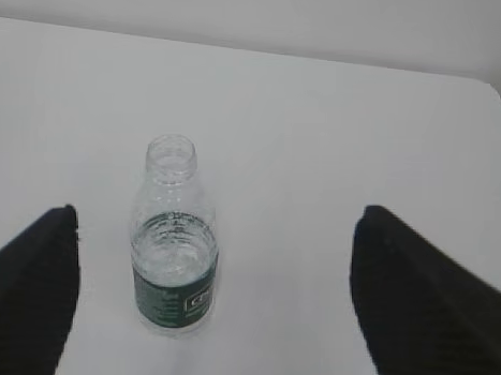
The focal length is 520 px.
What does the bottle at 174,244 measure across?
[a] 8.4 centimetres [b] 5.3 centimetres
b
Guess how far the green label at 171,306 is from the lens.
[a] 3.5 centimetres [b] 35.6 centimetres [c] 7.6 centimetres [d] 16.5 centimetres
b
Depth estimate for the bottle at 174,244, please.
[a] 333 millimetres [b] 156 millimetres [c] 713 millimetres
a
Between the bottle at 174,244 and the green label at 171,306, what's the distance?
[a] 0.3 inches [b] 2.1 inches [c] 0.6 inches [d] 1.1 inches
b
